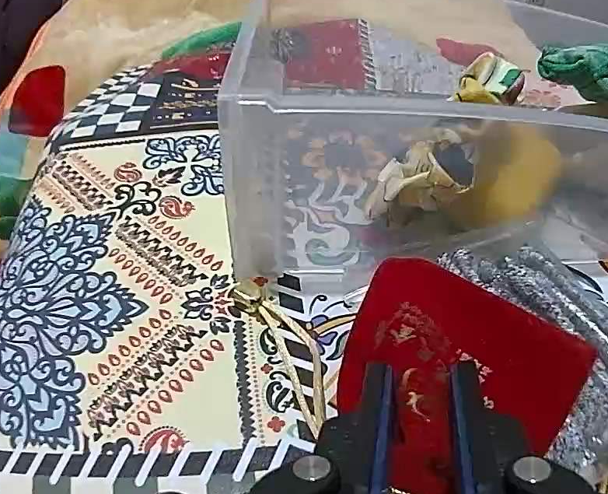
(1) Taking depth into account, what's the distance between point column 136, row 293 and point column 115, row 472?
Solution: 7.0 cm
(2) point column 387, row 44 vs point column 156, row 288, which is further away
Solution: point column 387, row 44
(3) So how far is point column 235, row 405 from point column 141, row 354?
Solution: 3.9 cm
